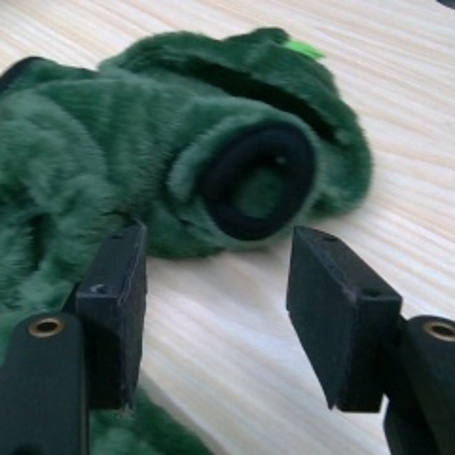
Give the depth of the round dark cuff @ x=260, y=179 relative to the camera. Around 16.3 centimetres.
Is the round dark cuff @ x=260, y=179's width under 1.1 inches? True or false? false
